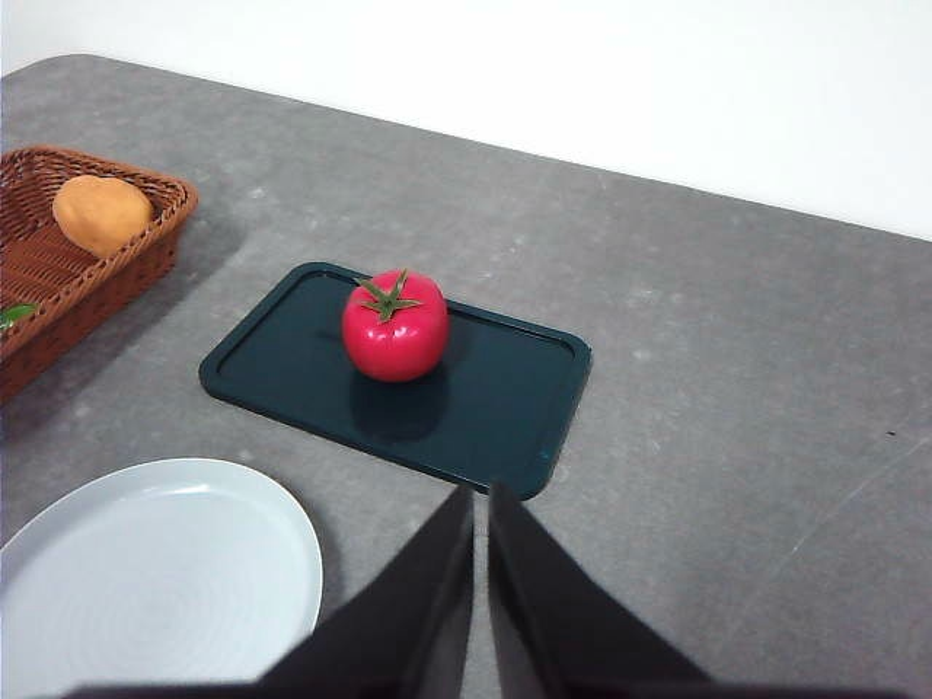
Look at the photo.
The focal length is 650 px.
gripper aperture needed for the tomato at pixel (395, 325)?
That'd be about 7.6 centimeters.
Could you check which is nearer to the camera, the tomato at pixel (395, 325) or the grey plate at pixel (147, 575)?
The grey plate is closer.
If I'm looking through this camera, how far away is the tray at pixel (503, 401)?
48.5 centimeters or so.
